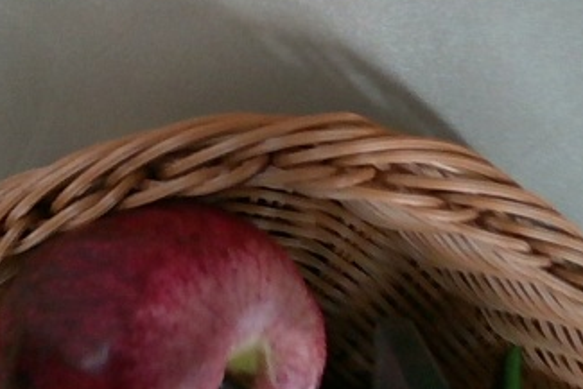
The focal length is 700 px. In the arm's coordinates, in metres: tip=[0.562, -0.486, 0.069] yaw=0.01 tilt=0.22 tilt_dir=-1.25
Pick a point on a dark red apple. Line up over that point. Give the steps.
Dark red apple: pixel (155, 366)
Going straight down, the gripper lands at: (170, 358)
Gap right in the picture ≈ -0.003 m
Gap up in the picture ≈ 0.015 m
Picture right, in the arm's axes = (cos(yaw), sin(yaw)) = (cos(0.01), sin(0.01)) = (1.000, 0.010)
Picture up, in the arm's axes = (-sin(yaw), cos(yaw)) = (-0.010, 1.000)
Move = gap right × picture right + gap up × picture up = -0.003 × (1.000, 0.010) + 0.015 × (-0.010, 1.000) = (-0.003, 0.015) m
Goal = tip + move = (0.562, -0.486) + (-0.003, 0.015) = (0.559, -0.471) m
Distance to move = √((-0.003)² + 0.015²) = 0.015 m
Lined up already (within 0.02 m)? 0.015 < 0.02, so yes
